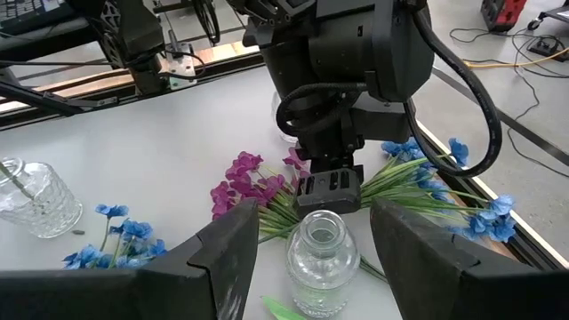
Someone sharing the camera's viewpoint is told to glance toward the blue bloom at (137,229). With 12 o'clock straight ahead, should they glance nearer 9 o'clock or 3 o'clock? 9 o'clock
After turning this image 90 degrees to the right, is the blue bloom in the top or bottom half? top
